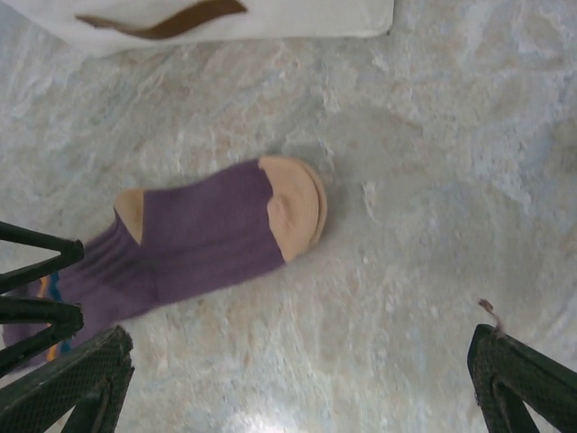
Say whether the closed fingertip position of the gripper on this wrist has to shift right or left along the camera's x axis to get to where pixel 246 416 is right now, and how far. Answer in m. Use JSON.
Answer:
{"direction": "left", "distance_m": 0.031}

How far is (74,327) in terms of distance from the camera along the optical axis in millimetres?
198

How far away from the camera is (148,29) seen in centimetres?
28.9

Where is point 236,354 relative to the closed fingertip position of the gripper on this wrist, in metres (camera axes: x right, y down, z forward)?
(-0.039, 0.057, 0.139)

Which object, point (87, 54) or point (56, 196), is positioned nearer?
point (56, 196)

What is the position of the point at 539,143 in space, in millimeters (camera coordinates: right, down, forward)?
(129, -38, 182)

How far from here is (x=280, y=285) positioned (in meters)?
0.23

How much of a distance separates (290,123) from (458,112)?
111 millimetres

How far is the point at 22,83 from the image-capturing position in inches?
18.21

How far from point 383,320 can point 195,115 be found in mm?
223

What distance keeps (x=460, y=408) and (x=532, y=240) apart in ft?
0.30

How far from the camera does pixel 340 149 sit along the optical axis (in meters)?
0.23

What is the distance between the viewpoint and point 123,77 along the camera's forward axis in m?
0.36

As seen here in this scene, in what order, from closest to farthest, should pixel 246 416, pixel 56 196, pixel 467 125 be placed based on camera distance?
pixel 467 125, pixel 246 416, pixel 56 196

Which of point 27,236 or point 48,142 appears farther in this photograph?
point 48,142

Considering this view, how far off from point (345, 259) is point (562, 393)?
15.4 cm

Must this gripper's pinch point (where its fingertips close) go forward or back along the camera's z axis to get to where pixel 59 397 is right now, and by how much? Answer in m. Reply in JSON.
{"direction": "back", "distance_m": 0.027}

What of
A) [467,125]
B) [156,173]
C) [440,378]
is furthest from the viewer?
[156,173]

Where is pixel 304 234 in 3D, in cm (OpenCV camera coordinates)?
(0.7, 1.1, 20.9)

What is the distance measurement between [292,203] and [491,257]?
0.11 meters

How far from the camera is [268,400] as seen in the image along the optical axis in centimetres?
21.7

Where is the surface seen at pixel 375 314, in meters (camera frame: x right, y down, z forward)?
(0.047, 0.055, 0.200)

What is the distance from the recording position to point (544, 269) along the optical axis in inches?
6.68

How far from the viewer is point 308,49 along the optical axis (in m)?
0.26

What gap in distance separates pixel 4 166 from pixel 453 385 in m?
0.53

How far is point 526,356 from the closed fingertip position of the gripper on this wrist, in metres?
0.05

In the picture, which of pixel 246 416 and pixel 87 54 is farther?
pixel 87 54
